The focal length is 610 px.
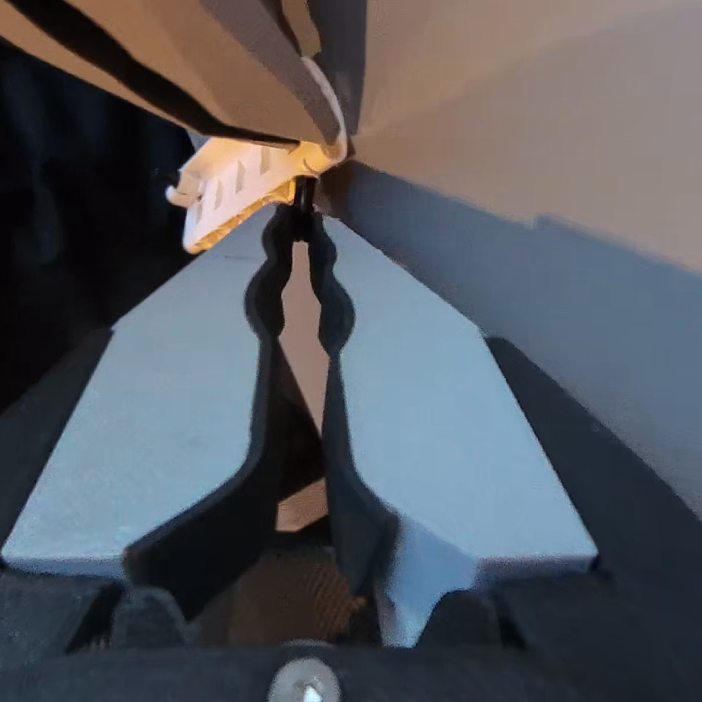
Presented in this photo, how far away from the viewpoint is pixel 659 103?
3.48 inches

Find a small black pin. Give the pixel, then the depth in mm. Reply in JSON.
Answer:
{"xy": [304, 196], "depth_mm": 143}

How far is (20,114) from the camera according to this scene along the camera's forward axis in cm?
22.9

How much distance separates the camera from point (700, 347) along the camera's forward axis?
0.098 metres

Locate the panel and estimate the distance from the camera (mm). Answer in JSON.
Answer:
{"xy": [229, 186], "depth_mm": 170}

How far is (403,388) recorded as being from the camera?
0.289ft

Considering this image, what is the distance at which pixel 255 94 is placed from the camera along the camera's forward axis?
0.111 metres

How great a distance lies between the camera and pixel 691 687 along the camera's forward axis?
0.202 ft

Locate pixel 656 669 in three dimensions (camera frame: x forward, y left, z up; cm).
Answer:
(6.2, -2.7, -2.8)

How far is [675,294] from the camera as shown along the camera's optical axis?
9.7 cm

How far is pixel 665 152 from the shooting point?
0.091m
